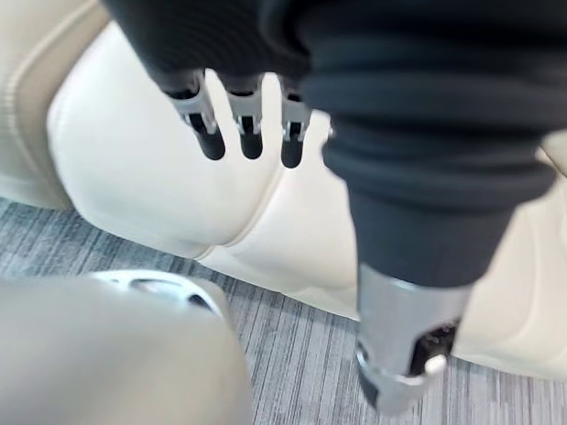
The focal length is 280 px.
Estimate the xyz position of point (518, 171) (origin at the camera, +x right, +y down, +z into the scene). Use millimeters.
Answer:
(37, -6, 43)

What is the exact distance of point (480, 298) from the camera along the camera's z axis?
0.454m

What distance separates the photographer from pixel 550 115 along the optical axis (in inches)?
1.37

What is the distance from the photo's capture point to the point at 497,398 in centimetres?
90.0

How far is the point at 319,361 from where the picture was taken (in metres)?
0.670

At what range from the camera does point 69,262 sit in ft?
1.659

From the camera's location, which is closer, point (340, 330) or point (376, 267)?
point (376, 267)

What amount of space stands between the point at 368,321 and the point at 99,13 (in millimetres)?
331

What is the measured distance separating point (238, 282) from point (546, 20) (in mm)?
639

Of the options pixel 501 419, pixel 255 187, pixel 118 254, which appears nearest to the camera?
pixel 255 187

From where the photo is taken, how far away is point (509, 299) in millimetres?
474

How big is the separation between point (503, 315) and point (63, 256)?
2.638 ft

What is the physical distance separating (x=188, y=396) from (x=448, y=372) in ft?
3.184

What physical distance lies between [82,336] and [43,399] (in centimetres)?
4.1

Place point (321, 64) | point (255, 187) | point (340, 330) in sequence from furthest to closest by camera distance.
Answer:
point (340, 330) > point (255, 187) > point (321, 64)

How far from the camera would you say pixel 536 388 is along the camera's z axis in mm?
1003

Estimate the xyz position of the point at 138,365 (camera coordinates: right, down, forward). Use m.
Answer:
(-0.080, 0.084, 0.151)

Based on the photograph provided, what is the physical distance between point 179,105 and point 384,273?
0.341 ft

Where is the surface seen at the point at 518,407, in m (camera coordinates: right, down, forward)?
(0.846, 0.699, 0.937)

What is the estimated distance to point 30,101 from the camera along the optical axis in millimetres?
255

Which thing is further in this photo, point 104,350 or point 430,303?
point 104,350

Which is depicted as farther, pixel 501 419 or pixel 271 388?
pixel 501 419

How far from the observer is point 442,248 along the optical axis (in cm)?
4.8
